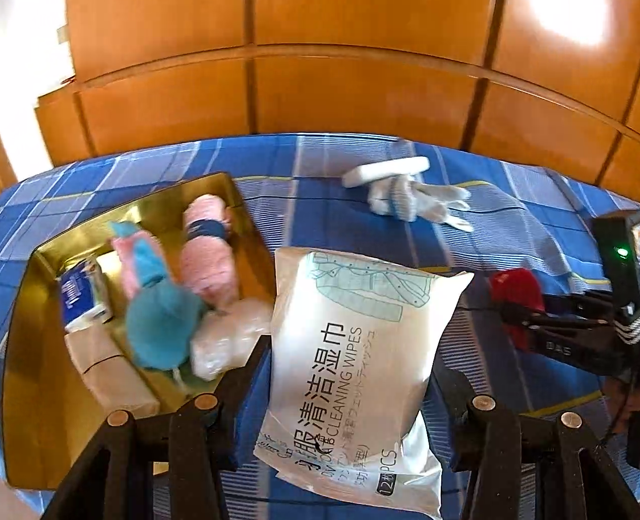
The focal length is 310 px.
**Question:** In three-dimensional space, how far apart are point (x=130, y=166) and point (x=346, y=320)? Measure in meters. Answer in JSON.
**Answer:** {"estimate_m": 0.512}

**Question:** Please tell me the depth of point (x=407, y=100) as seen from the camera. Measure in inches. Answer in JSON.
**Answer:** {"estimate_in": 17.5}

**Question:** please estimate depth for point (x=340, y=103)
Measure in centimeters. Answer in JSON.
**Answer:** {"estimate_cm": 45.7}

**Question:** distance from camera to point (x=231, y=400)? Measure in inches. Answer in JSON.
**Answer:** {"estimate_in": 3.1}

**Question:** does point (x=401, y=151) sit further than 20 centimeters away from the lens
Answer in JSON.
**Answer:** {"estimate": true}

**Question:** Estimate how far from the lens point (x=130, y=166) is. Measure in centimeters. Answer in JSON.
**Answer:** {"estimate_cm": 44.5}

